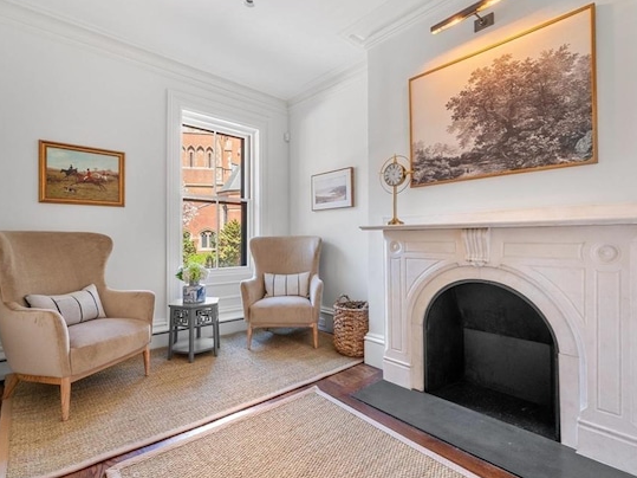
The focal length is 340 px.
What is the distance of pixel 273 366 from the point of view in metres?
2.74

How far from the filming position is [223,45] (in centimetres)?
311

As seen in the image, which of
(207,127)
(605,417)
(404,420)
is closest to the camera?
(605,417)

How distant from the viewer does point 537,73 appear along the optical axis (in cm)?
196

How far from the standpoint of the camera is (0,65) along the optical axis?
2539mm

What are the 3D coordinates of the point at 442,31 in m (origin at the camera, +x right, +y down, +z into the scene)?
(0.86, -1.45, 2.35)

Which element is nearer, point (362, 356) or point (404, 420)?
point (404, 420)

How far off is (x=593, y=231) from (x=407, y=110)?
149 centimetres

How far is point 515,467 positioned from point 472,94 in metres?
2.12

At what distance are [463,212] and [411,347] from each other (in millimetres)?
1000

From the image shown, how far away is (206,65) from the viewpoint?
3.47 meters

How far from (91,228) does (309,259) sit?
2.06 metres

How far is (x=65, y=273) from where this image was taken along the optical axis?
2.59 metres

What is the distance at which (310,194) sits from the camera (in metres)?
4.06

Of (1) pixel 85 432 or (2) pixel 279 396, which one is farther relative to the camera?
(2) pixel 279 396

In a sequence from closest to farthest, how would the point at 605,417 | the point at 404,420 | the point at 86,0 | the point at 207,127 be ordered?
the point at 605,417 → the point at 404,420 → the point at 86,0 → the point at 207,127

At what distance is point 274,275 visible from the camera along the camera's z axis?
3581 millimetres

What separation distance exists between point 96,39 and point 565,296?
400 centimetres

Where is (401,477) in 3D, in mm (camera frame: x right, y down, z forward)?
(369, 1064, 1499)

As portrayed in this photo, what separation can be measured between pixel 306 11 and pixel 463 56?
4.14ft

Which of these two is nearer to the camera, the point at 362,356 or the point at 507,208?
the point at 507,208

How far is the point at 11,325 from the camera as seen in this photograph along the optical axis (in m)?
2.02

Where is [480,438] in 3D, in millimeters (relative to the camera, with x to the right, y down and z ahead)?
(856, 1055, 1781)
